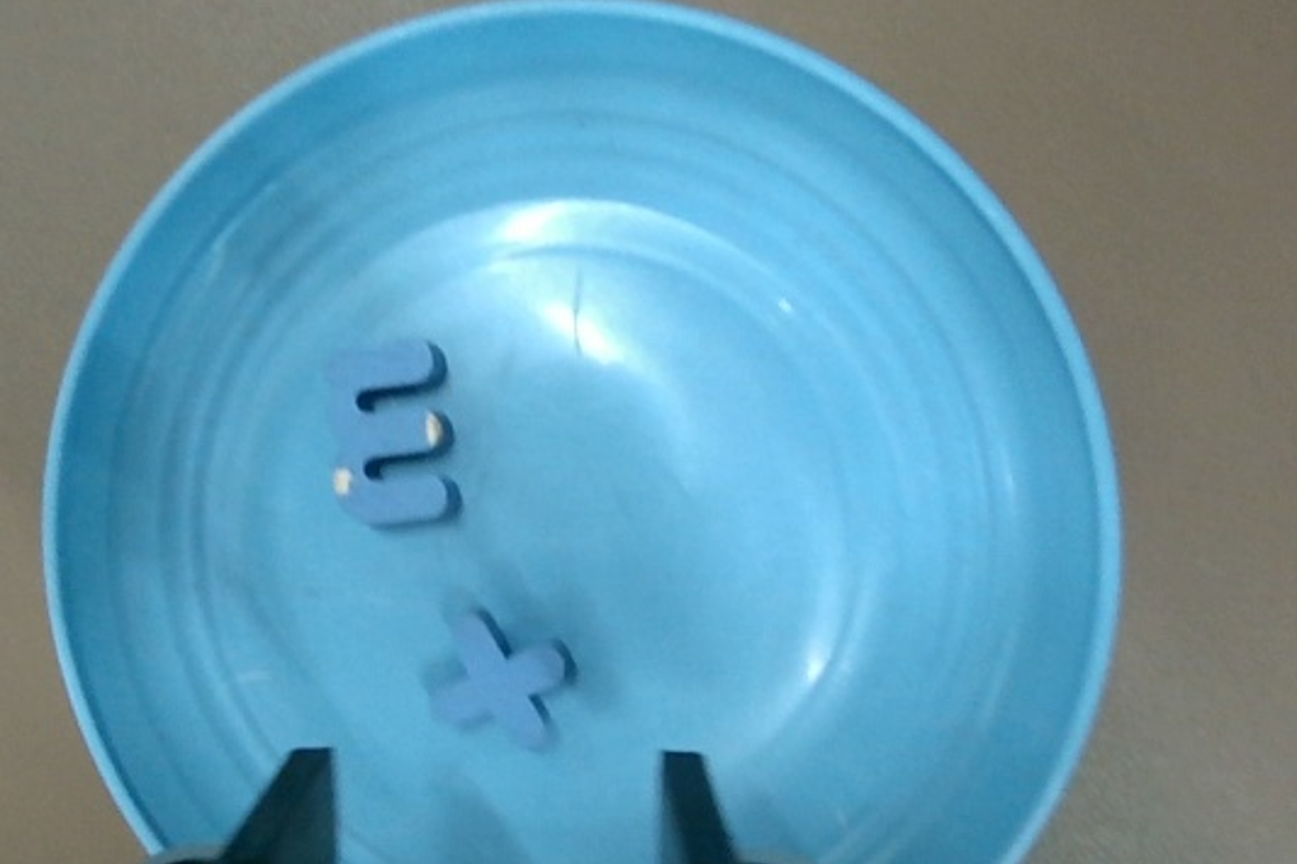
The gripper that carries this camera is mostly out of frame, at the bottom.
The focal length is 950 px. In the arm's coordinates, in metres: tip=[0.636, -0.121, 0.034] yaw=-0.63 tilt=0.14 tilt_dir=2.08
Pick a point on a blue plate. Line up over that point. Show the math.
Blue plate: at (779, 458)
Where the gripper would land: (521, 772)
Offset right in the picture ~ 0.052 m
Offset up in the picture ~ 0.064 m
Picture right, in the arm's axes = (cos(yaw), sin(yaw)) = (cos(-0.63), sin(-0.63)) = (0.808, -0.589)
Picture up, in the arm's axes = (-sin(yaw), cos(yaw)) = (0.589, 0.808)
Move = offset right * picture right + offset up * picture up = 0.052 * (0.808, -0.589) + 0.064 * (0.589, 0.808) = (0.080, 0.021) m
Target = tip + move = (0.636, -0.121) + (0.080, 0.021) = (0.716, -0.100) m
Length of the move = sqrt(0.080**2 + 0.021**2) = 0.083 m
Lined up before moving (within 0.02 m)? 0.083 >= 0.02, so no
